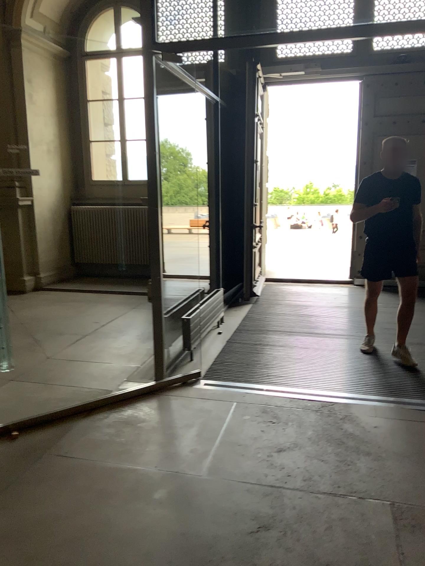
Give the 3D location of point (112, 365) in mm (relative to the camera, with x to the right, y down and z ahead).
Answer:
(-823, 685, 3844)

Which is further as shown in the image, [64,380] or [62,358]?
[62,358]

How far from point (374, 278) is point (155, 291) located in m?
1.87

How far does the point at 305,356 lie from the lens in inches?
157

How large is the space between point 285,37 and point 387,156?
50.2 inches

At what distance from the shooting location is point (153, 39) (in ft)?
10.2

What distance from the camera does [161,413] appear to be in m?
3.02

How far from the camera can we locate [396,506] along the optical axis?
2115 mm

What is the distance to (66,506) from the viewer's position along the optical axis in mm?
2133

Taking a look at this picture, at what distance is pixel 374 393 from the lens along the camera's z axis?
3.26m

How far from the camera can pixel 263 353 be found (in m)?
4.07

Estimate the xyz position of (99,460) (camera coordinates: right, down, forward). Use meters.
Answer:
(-0.61, 0.95, 2.50)

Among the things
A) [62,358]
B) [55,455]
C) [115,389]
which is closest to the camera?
[55,455]

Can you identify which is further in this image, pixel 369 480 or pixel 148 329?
pixel 148 329

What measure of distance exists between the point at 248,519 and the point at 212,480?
0.32 m

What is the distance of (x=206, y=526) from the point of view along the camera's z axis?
2.00 m

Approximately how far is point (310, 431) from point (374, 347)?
5.44ft

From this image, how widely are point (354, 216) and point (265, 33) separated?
63.1 inches

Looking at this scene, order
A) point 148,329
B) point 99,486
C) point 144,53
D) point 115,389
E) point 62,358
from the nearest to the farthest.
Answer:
point 99,486
point 144,53
point 115,389
point 62,358
point 148,329

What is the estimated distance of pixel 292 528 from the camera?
198cm

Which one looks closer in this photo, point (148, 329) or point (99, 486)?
point (99, 486)

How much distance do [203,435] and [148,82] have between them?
2.31 m

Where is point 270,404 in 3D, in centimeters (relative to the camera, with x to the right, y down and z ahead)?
(38, 82, 312)
